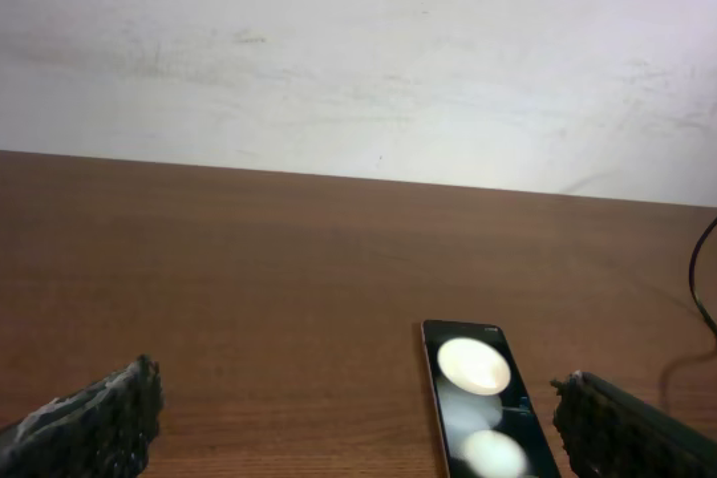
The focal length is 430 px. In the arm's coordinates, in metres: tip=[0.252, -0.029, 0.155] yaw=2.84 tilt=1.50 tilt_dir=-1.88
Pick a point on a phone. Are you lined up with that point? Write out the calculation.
Phone: at (493, 437)
Where the gripper would land, going straight down: below the picture
Offset right in the picture ≈ 0.102 m
Offset up in the picture ≈ 0.112 m
Picture right, in the arm's axes = (cos(yaw), sin(yaw)) = (cos(2.84), sin(2.84)) = (-0.955, 0.297)
Picture up, in the arm's axes = (-sin(yaw), cos(yaw)) = (-0.297, -0.955)
Move = offset right * picture right + offset up * picture up = 0.102 * (-0.955, 0.297) + 0.112 * (-0.297, -0.955) = (-0.131, -0.077) m
Goal = tip + move = (0.252, -0.029) + (-0.131, -0.077) = (0.121, -0.106) m
Length of the move = sqrt((-0.131)^2 + (-0.077)^2) = 0.152 m
Lined up (within 0.02 m)? 0.152 >= 0.02, so no
